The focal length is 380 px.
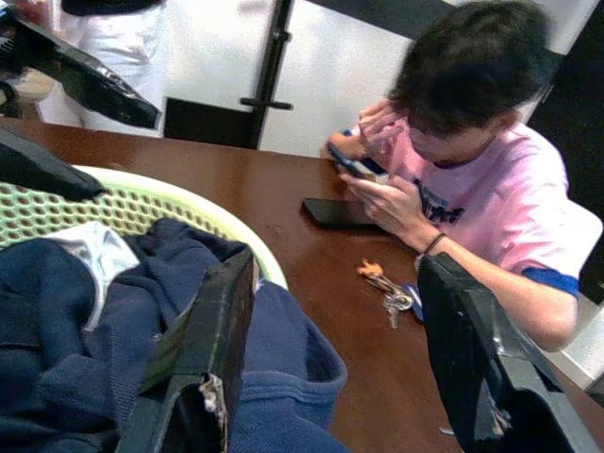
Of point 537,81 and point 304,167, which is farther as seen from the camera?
point 304,167

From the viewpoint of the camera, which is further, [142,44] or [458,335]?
[142,44]

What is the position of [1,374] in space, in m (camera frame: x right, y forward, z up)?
(-0.156, 0.197, -0.081)

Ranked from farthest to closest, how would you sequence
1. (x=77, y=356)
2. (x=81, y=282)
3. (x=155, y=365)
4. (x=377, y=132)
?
(x=377, y=132)
(x=81, y=282)
(x=77, y=356)
(x=155, y=365)

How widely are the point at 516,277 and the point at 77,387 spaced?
497mm

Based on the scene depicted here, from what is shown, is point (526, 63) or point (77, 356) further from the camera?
point (526, 63)

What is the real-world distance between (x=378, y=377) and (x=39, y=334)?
26.8 centimetres

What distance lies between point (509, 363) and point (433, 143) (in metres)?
0.579

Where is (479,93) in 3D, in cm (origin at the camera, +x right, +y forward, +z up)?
(23.5, 49.4, 16.5)

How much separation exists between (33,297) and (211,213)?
0.503ft

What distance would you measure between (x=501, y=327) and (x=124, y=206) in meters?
0.363

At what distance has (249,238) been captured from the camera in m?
0.342

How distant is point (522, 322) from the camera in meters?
0.478

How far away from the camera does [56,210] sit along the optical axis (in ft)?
1.127

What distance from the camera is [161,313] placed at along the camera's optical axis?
0.238m

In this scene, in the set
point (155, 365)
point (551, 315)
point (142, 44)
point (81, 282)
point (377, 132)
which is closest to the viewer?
point (155, 365)

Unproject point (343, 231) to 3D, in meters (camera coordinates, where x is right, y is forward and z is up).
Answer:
(0.066, 0.583, -0.018)

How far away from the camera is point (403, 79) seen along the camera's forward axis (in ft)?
1.774

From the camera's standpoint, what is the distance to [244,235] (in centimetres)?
34.2

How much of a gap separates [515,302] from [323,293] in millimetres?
254

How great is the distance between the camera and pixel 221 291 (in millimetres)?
83

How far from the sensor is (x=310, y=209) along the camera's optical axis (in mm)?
594

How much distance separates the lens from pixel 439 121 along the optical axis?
0.531 m
